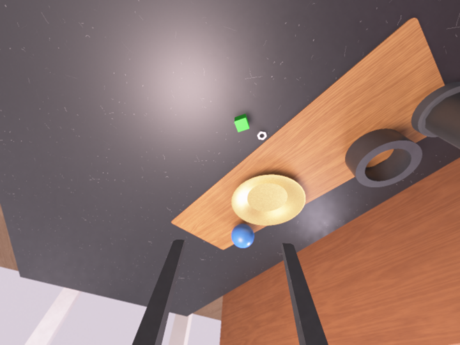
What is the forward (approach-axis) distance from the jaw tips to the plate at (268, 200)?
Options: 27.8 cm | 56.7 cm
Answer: 27.8 cm
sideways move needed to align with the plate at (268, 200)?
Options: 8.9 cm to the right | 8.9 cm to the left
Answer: 8.9 cm to the right
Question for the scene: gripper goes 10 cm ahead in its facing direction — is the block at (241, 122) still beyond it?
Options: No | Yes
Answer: Yes
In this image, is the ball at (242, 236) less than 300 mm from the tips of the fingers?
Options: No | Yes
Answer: No
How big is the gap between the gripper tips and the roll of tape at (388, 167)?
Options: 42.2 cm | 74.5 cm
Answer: 42.2 cm
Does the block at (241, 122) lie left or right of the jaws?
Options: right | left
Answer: right
